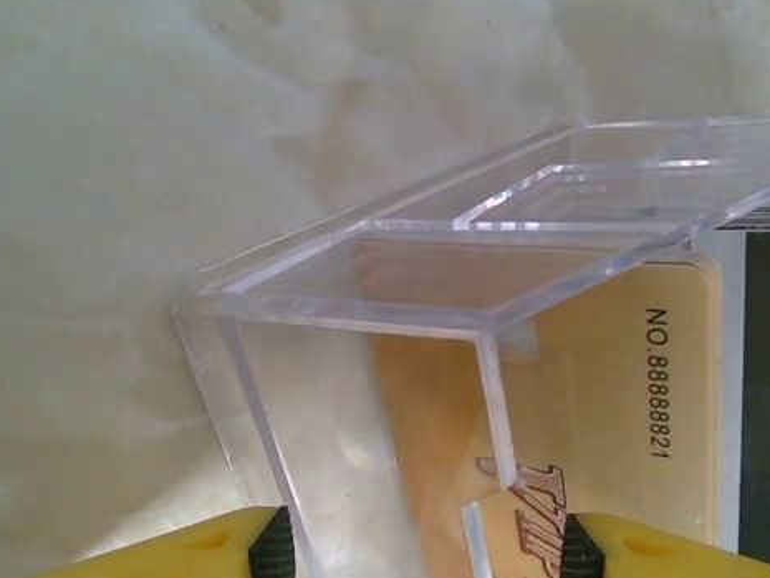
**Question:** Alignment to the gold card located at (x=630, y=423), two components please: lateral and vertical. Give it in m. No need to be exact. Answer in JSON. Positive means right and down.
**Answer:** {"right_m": 0.03, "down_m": -0.02}

